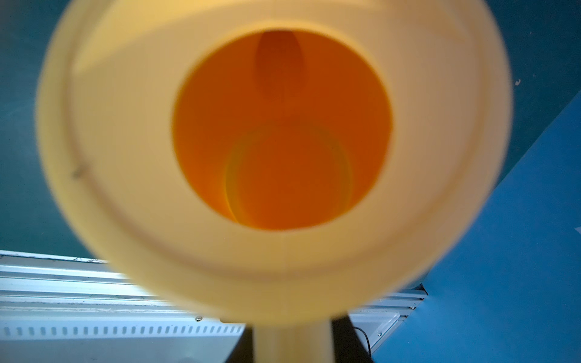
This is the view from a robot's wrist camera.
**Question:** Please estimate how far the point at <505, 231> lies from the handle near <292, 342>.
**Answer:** About 473 millimetres.

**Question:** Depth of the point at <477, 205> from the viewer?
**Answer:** About 78 millimetres.

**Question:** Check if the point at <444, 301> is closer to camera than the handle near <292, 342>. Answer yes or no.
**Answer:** No.

